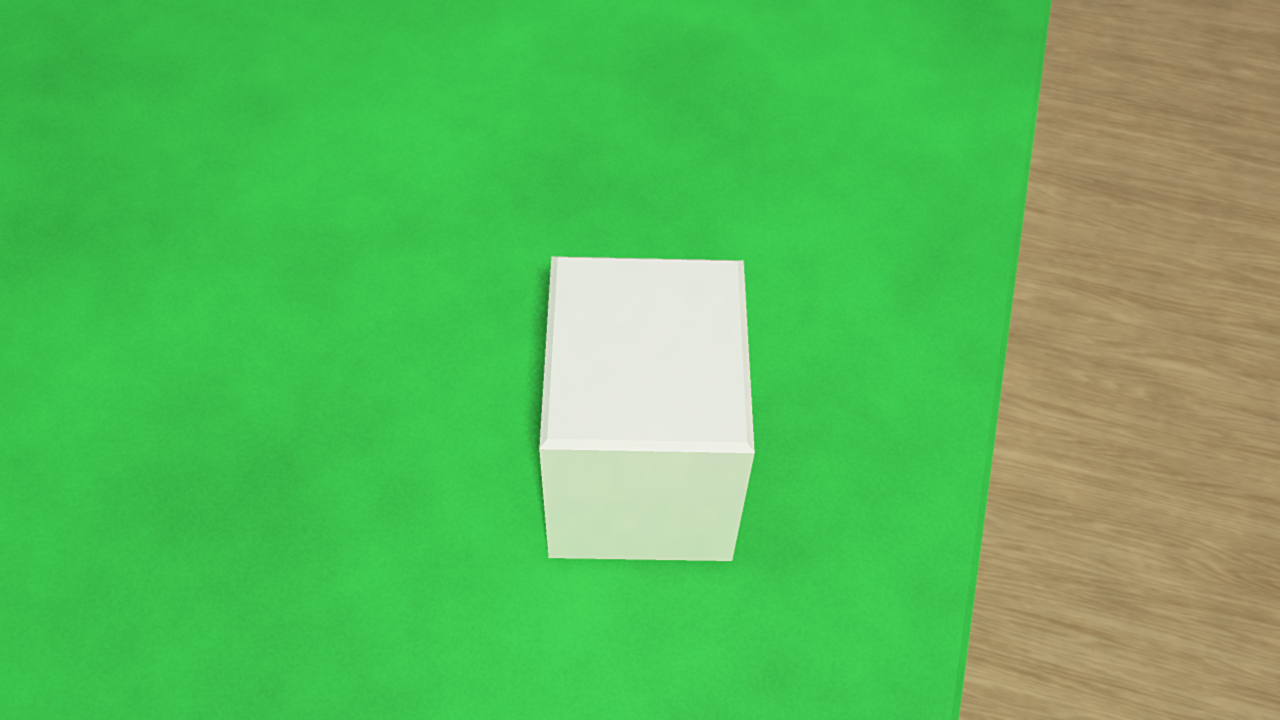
The distance of the block at pixel (645, 408) from the surface at (892, 338) is about 9.7 cm.
The camera sees the block at pixel (645, 408) at a depth of 22.5 cm.
A straight line from the surface at (674, 376) to the surface at (698, 395) would be 0.6 cm long.
In this image, the depth of the surface at (1188, 577) is roughly 103.3 cm.
The vector from the surface at (1188, 577) to the surface at (570, 464) has a length of 96.0 cm.
The surface at (70, 111) has a depth from the camera of 33.6 cm.
